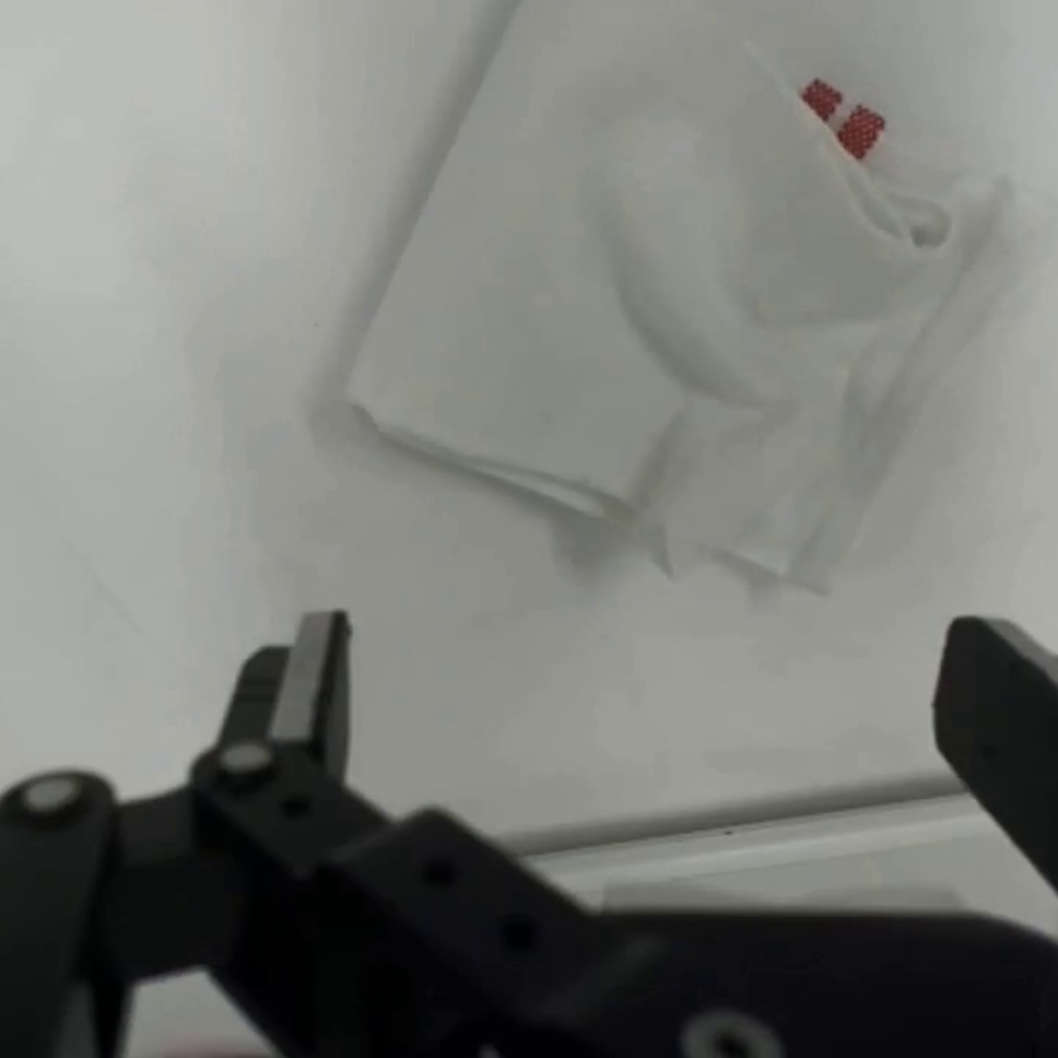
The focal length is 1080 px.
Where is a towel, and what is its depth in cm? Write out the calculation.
Pixel: (679, 288)
Edges: (442, 166), (921, 394)
Size in the image = sqrt((921 - 442)^2 + (394 - 166)^2) = 530 px
Actual size: about 17.2 cm
Distance from the camera = focal length * actual size / size in the image = 1080 * 17.2 / 530 = 35.0 cm
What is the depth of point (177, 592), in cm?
39.7
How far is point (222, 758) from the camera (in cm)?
11.7
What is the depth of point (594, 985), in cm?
7.8
